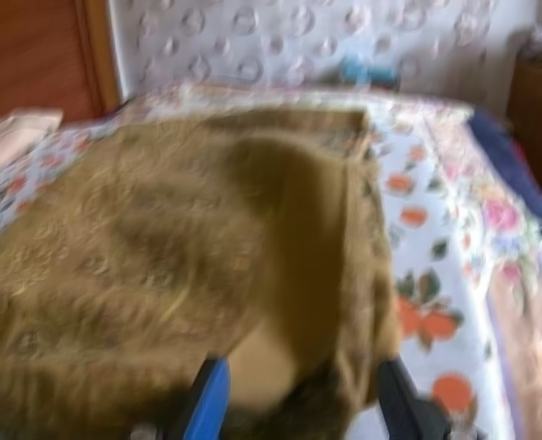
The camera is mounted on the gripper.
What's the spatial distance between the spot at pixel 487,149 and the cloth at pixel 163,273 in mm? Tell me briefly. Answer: It comes to 1135 mm.
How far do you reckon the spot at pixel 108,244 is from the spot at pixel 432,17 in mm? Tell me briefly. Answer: approx 2028 mm
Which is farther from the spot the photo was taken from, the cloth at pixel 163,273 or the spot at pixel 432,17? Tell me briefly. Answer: The spot at pixel 432,17, by depth.
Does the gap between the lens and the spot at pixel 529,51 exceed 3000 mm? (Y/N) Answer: N
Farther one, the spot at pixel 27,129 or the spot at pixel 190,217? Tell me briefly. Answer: The spot at pixel 27,129.
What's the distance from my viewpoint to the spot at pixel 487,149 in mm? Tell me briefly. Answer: Somewhere near 1019 mm.
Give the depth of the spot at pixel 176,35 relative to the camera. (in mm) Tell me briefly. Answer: The spot at pixel 176,35 sits about 1959 mm away.
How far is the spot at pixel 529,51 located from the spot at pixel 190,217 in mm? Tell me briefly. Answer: Close to 2145 mm.
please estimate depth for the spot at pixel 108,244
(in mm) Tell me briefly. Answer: The spot at pixel 108,244 sits about 235 mm away.
